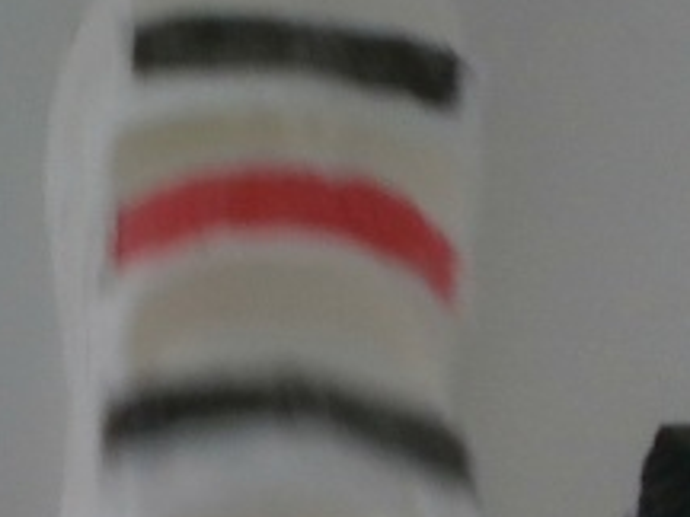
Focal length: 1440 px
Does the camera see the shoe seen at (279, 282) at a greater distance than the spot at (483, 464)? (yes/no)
No.
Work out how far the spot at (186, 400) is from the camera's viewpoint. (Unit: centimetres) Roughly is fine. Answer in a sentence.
The distance between the lens and the spot at (186, 400) is 16 centimetres.
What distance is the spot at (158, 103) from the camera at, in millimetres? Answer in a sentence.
In camera coordinates, the spot at (158, 103) has a depth of 169 millimetres.
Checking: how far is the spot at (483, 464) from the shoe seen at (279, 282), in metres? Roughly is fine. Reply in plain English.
Straight-line distance, the spot at (483, 464) to the shoe seen at (279, 282): 0.06 metres.
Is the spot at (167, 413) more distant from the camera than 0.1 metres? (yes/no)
Yes.
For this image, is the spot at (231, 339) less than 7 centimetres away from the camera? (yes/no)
No.
